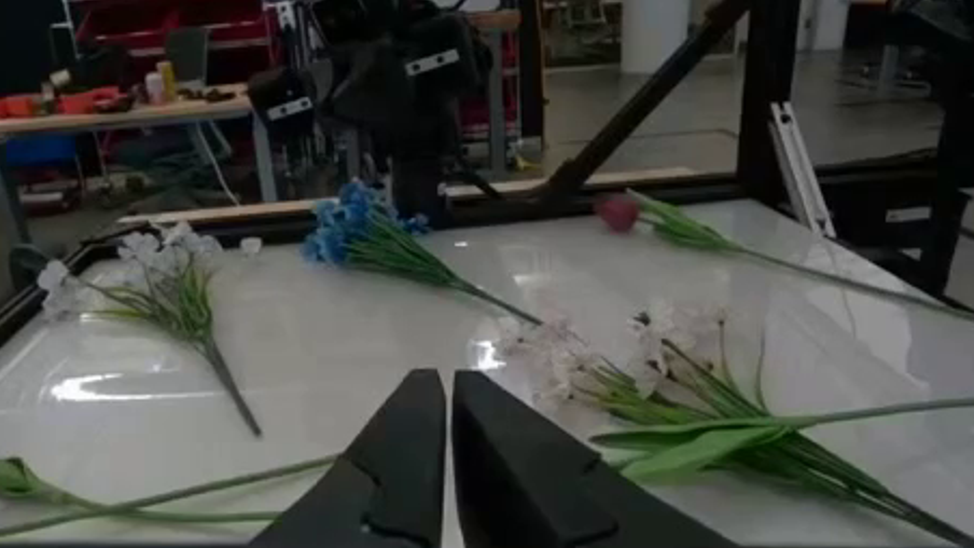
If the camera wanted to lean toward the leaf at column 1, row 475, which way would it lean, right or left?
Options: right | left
left
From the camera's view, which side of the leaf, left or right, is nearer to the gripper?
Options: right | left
right
